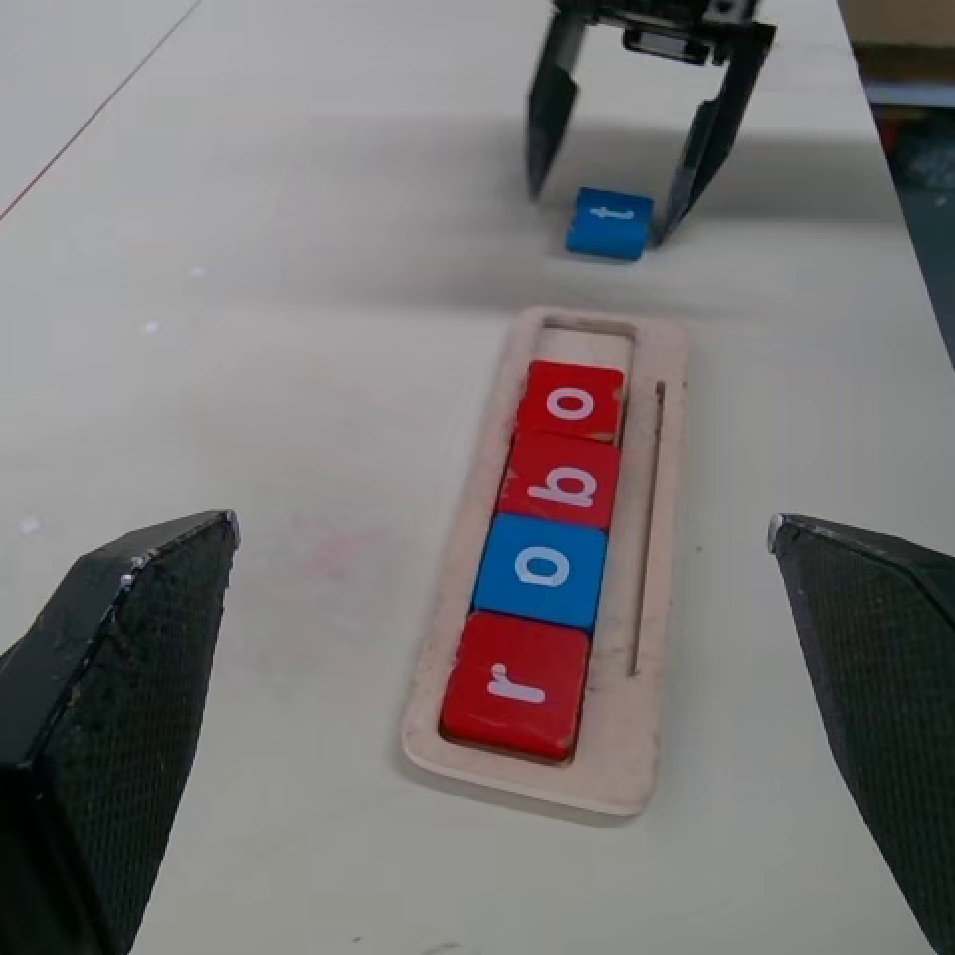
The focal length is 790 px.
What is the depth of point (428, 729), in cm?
18.3
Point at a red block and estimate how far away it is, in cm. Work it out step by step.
Location: (516, 687)
Edge pixels: (503, 748), (530, 621)
Apparent size = √((530 - 503)² + (748 - 621)²) = 130 px
Physical size ≈ 3.1 cm
Depth = focal length × physical size / apparent size = 790 × 3.1 / 130 = 18.8 cm
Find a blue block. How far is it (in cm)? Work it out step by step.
Location: (542, 566)
Edge pixels: (485, 559), (600, 581)
Apparent size = √((600 - 485)² + (581 - 559)²) = 117 px
Physical size ≈ 3.0 cm
Depth = focal length × physical size / apparent size = 790 × 3.0 / 117 = 20.3 cm
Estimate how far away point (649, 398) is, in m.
0.25
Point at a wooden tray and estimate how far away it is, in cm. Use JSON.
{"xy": [607, 776], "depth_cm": 17.4}
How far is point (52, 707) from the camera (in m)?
0.06
